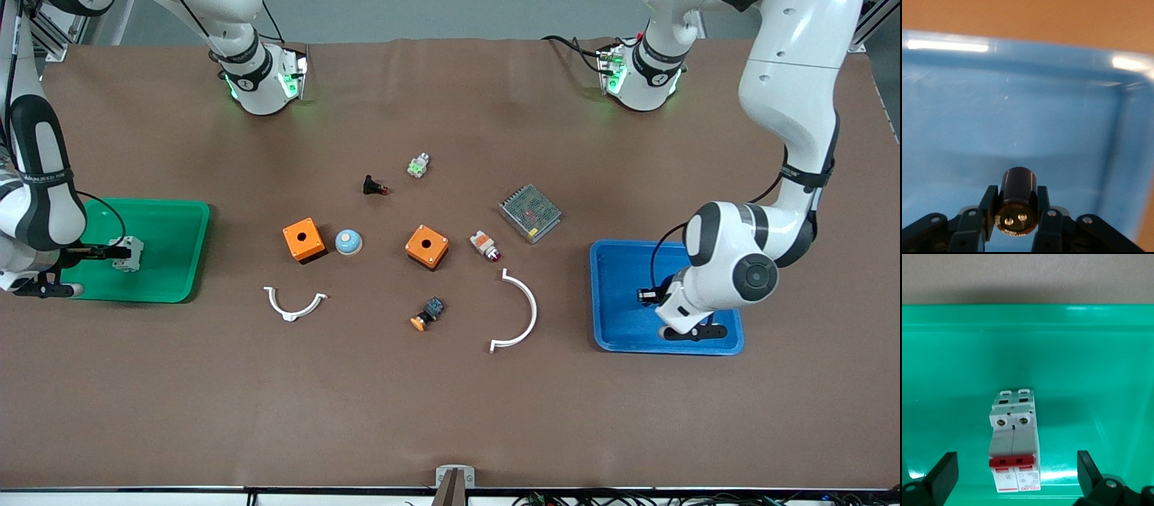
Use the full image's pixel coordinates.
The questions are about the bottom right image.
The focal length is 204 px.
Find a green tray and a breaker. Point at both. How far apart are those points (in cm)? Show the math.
Green tray: at (1113, 359), depth ≈ 18.4 cm
Breaker: at (1014, 443), depth ≈ 15.4 cm
Offset in the image plane ≈ 11.0 cm
Depth offset = 18.4 - 15.4 = 3.0 cm
Total distance = sqrt(offset in the image plane^2 + depth offset^2) = sqrt(11.0^2 + 3.0^2) = 11.4 cm
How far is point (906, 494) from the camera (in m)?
0.098
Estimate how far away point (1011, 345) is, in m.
0.179
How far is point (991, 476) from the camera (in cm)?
24.9
